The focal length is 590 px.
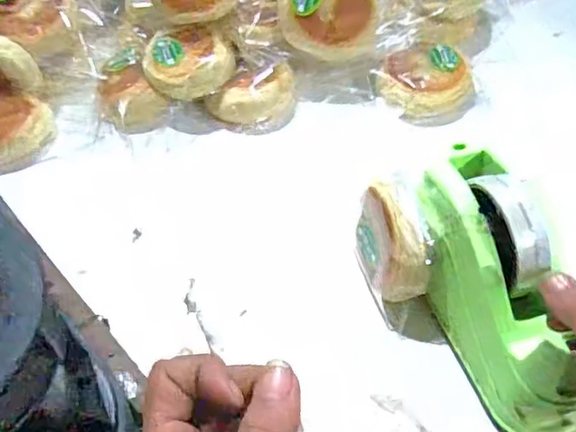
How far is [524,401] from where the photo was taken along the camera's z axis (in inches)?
15.55

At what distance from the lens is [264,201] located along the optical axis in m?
0.552

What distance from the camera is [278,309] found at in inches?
19.14

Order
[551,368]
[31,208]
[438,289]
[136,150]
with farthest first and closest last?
[136,150] → [31,208] → [438,289] → [551,368]

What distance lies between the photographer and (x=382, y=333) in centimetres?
47.1

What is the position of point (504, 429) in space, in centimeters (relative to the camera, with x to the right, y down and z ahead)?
(15.0, 14.9, 42.2)

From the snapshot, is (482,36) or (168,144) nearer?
(168,144)

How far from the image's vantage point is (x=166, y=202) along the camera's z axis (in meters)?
0.555

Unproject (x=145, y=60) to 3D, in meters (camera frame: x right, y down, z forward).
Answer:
(-0.143, -0.156, 0.586)

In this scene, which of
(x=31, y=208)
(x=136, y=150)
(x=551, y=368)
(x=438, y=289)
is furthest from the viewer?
(x=136, y=150)

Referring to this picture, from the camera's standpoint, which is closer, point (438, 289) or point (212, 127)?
point (438, 289)

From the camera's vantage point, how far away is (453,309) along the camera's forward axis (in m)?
0.444

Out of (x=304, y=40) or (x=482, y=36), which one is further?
(x=482, y=36)

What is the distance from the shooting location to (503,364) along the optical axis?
1.323ft

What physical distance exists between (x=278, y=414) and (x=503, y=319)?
0.729ft

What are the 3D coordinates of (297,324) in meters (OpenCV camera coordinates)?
(0.007, 0.087, 0.479)

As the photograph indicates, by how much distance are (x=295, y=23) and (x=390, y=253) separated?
0.880ft

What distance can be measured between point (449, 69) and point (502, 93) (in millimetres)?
64

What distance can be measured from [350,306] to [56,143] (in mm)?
336

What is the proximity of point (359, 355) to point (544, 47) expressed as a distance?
16.63 inches

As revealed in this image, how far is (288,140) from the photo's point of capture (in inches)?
23.36

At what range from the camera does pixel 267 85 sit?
0.586 metres

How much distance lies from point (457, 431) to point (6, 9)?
560 mm
